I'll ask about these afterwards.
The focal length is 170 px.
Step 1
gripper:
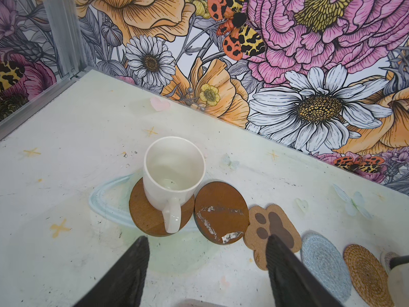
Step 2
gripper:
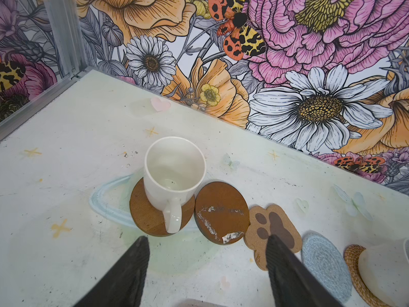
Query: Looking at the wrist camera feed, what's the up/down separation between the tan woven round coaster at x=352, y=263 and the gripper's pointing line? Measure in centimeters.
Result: 27.0 cm down.
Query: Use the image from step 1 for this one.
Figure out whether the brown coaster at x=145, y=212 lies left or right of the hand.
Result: Left for the brown coaster at x=145, y=212.
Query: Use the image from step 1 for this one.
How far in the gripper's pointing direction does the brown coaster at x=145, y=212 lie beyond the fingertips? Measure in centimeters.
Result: I'd say 14.4 cm.
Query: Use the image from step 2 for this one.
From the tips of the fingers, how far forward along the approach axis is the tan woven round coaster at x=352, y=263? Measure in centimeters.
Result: About 15.3 cm, forward only.
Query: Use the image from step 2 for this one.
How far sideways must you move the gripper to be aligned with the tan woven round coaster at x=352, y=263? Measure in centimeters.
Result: Close to 29.8 cm to the right.
